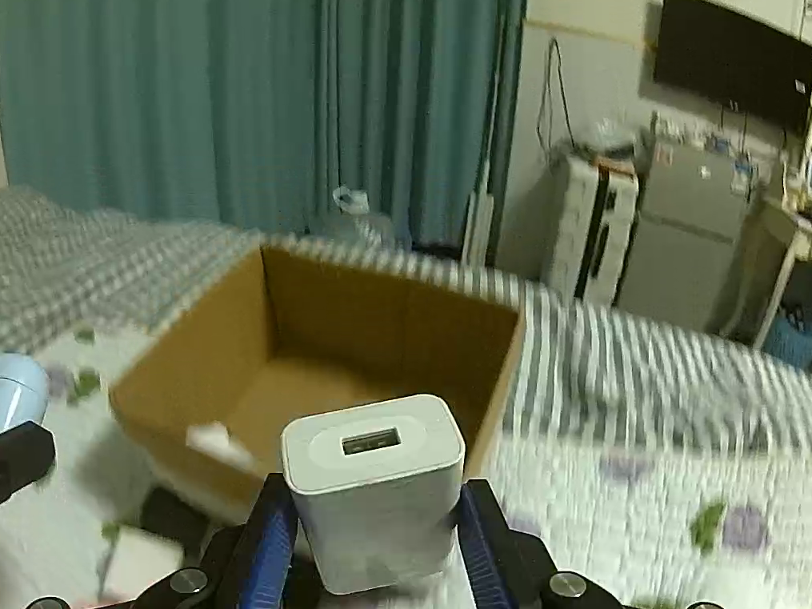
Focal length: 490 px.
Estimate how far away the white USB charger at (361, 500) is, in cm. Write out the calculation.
True size: about 3.6 cm
Endpoints: (299, 513), (462, 480)
Apparent size = sqrt((462 - 299)^2 + (513 - 480)^2) = 166 px
Distance = focal length * true size / apparent size = 490 * 3.6 / 166 = 10.6 cm
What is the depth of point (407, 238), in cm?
235.7
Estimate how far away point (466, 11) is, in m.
1.719
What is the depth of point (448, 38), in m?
1.797
